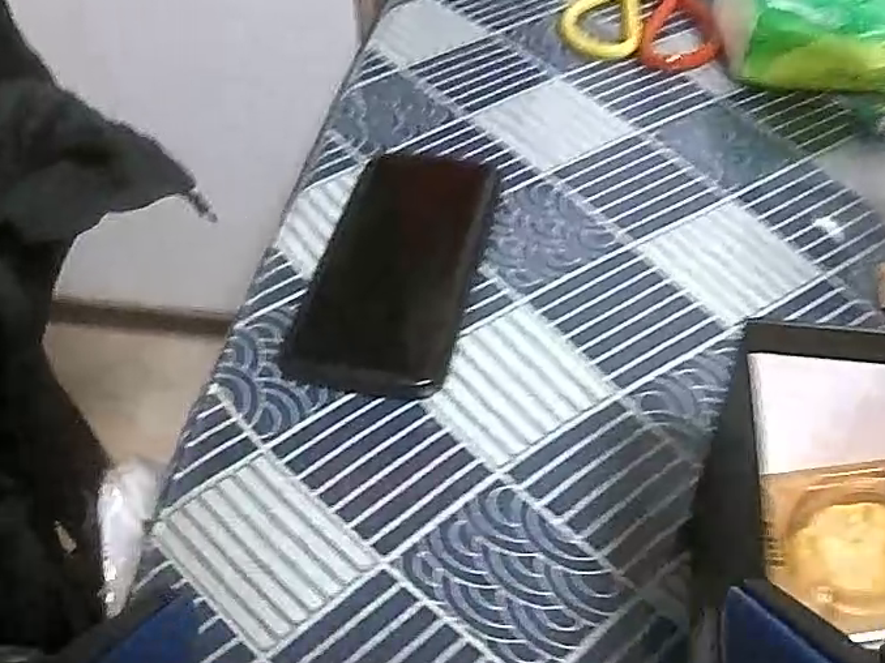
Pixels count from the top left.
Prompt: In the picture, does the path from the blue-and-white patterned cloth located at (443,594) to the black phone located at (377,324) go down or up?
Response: up

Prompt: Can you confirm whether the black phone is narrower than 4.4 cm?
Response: No.

